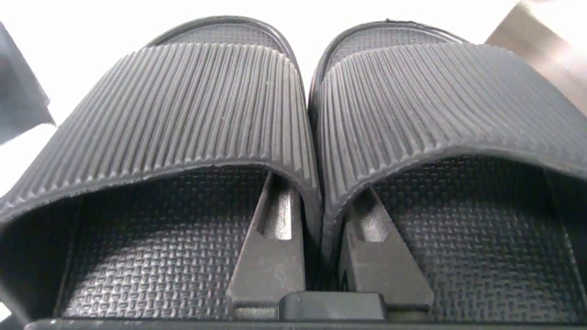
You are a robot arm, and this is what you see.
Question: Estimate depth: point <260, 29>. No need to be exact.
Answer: 14cm

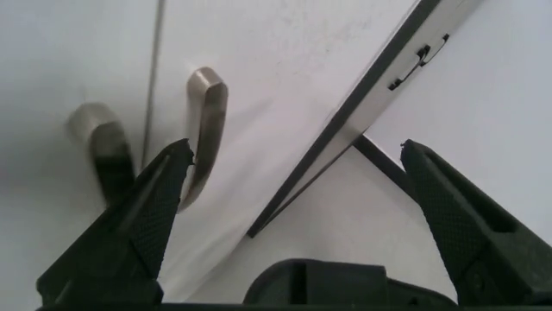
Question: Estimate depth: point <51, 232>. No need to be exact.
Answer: 13cm

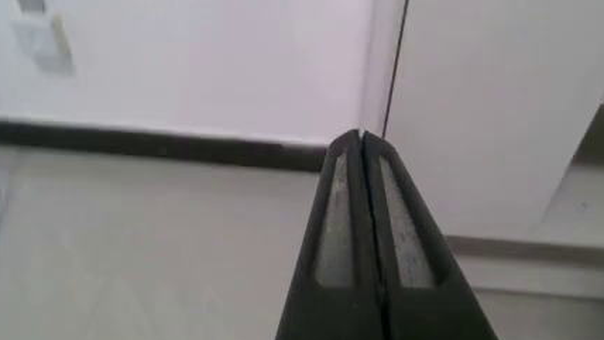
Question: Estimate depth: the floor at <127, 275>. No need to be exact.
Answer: 84cm

